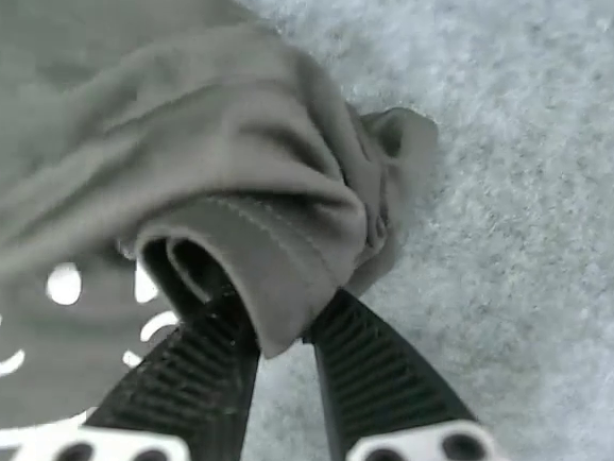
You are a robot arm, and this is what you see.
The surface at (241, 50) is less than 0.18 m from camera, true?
Yes.
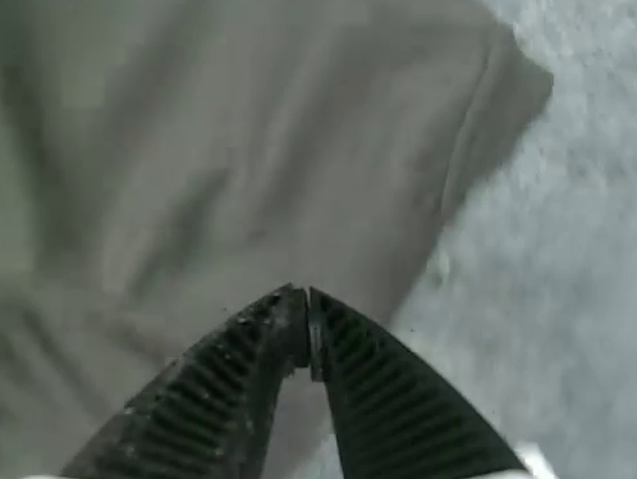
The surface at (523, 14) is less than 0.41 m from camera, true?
Yes.
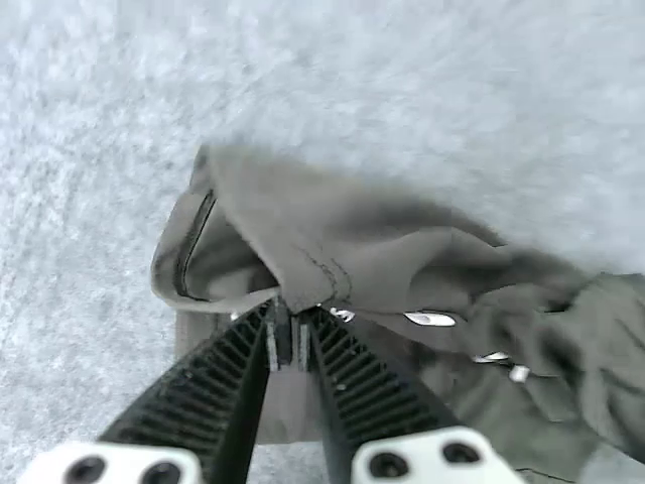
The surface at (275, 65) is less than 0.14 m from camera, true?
No.
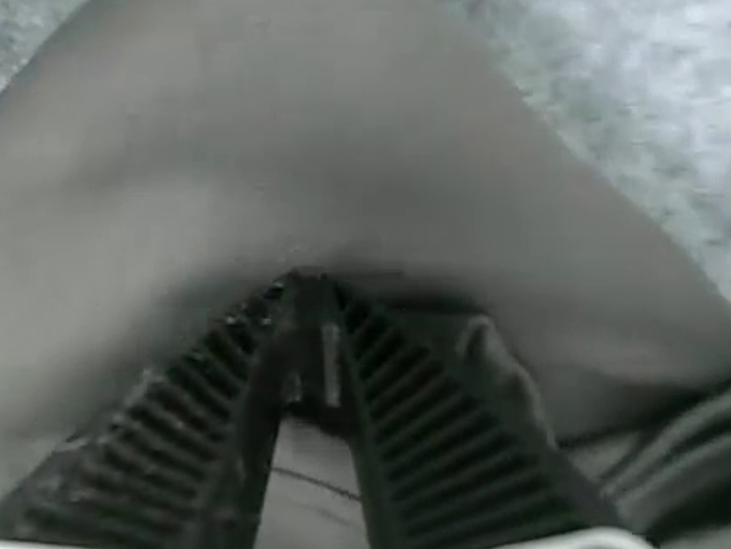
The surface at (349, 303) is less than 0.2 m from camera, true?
Yes.
